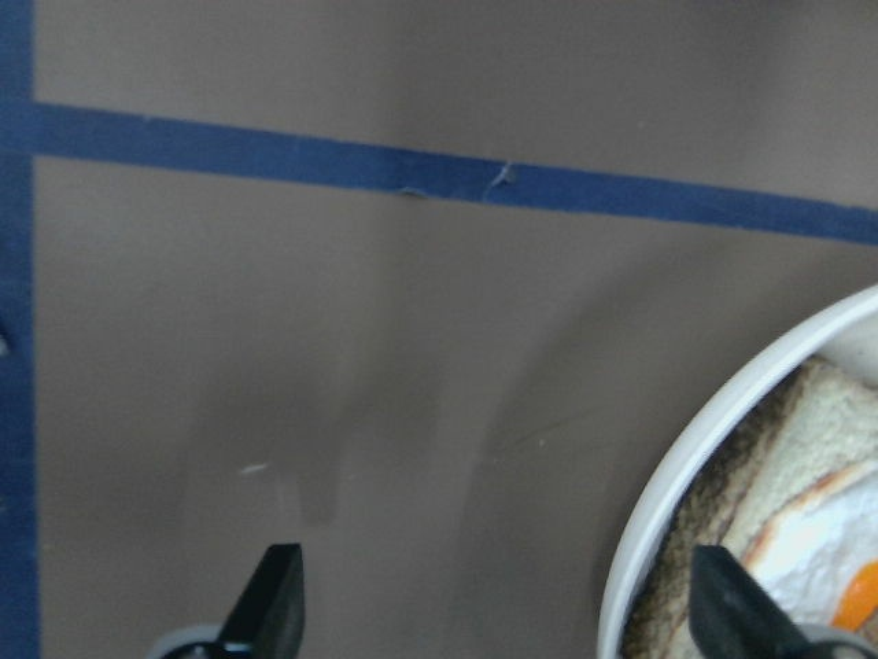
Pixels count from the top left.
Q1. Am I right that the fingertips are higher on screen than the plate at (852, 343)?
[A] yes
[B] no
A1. B

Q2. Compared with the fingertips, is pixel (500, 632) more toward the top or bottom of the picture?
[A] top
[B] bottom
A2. B

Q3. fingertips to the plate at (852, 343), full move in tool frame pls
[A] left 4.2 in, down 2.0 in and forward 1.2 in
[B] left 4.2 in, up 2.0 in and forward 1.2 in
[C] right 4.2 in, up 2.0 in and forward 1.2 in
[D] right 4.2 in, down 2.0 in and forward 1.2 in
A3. C

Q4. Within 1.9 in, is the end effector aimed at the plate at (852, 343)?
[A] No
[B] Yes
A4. A

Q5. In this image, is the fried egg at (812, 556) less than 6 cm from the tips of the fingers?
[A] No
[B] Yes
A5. A

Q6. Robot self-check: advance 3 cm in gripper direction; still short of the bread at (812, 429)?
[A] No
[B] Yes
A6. A

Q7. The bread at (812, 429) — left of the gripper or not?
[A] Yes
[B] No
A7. B

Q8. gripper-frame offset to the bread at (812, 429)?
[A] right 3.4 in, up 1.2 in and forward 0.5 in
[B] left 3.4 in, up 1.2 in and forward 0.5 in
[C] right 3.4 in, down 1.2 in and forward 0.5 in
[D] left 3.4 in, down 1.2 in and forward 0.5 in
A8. A

